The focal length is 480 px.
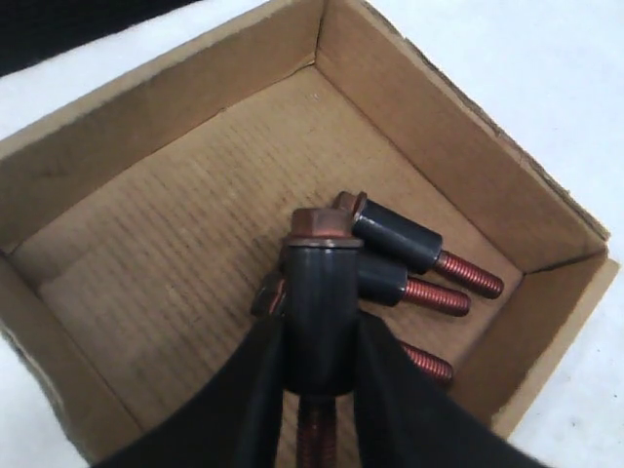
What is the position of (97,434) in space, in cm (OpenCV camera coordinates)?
(-5.3, 5.5, 12.0)

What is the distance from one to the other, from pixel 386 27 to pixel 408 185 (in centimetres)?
6.5

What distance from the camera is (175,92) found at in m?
0.171

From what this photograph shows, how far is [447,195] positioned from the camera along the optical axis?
21.0cm

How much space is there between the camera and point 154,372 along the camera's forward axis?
0.157 meters

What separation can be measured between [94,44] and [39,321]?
0.122m

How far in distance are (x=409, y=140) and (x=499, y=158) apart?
40 millimetres

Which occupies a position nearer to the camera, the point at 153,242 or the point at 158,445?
the point at 158,445

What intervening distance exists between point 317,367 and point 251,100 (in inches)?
5.29

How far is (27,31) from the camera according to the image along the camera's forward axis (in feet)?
0.659

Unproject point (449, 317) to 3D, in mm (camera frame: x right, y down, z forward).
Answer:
(54, 41, 189)

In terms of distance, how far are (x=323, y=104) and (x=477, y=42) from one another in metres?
0.101

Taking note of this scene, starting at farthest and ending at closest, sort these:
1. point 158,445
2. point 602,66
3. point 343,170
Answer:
point 602,66, point 343,170, point 158,445

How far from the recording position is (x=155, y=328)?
0.163 metres

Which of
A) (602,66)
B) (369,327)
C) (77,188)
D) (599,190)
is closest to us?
(369,327)

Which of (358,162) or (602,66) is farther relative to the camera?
(602,66)

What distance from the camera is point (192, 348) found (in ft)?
0.535

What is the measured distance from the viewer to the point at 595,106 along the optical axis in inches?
10.15

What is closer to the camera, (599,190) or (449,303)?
(449,303)

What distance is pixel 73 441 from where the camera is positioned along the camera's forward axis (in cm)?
11.6

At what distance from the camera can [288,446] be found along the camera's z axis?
0.158 meters

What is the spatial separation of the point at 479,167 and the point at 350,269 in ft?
0.349

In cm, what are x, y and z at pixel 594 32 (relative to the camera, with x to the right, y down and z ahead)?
(16.4, -10.5, 28.3)
